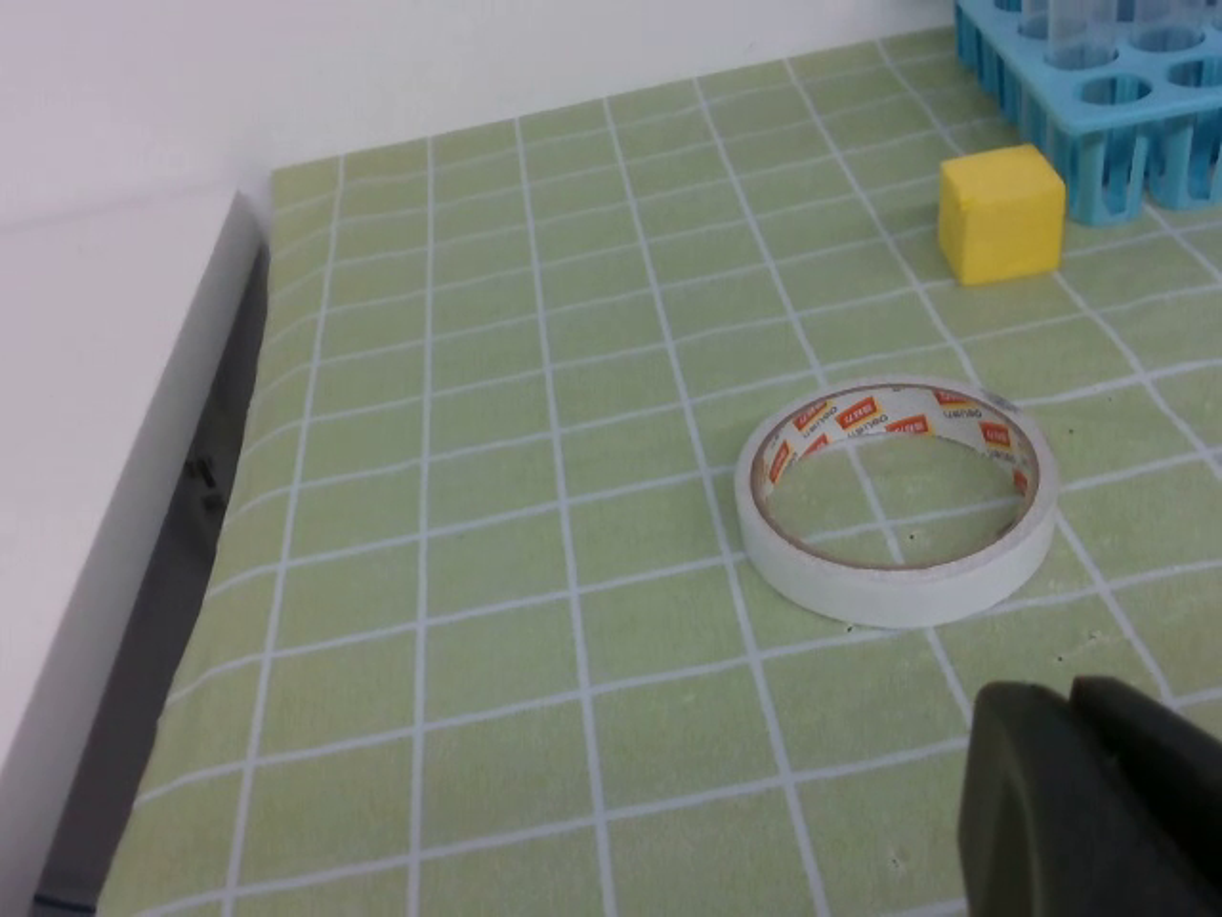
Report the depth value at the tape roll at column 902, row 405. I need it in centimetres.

39.4 cm

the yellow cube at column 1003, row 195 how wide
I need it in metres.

0.047 m

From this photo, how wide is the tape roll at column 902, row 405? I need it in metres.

0.093 m

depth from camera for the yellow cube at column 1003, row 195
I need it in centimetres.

43.8 cm

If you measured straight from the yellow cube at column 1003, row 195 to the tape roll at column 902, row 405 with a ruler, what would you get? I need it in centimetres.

10.4 cm

